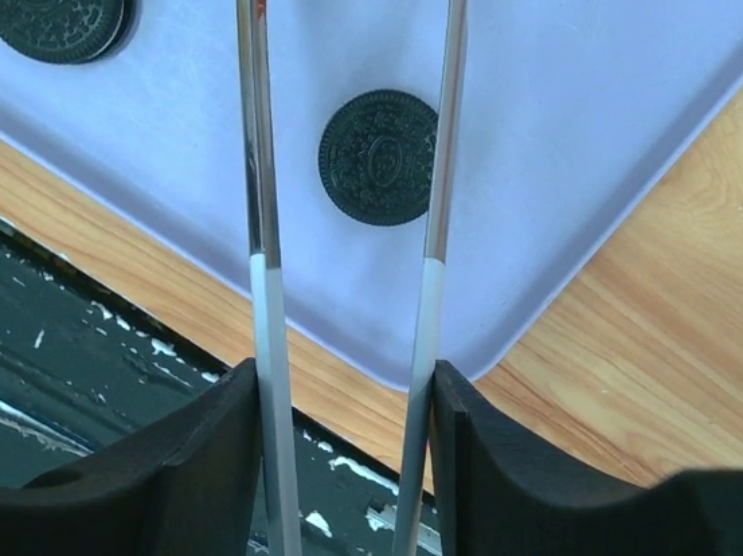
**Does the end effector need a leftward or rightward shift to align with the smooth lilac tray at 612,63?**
right

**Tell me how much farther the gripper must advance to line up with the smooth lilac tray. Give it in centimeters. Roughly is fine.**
11 centimeters

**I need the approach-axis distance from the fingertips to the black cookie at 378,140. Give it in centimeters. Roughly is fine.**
9 centimeters

